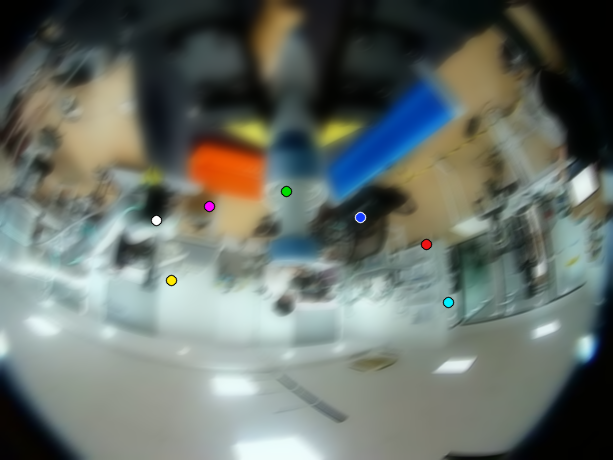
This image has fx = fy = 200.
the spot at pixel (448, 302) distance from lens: 3.6 meters.
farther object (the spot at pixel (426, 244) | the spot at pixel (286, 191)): The spot at pixel (426, 244).
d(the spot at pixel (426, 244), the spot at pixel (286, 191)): 4.7 meters.
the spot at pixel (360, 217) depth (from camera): 1.6 meters.
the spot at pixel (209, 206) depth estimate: 2.2 meters.
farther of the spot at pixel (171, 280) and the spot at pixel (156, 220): The spot at pixel (171, 280).
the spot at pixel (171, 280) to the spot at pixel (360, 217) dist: 4.8 meters.
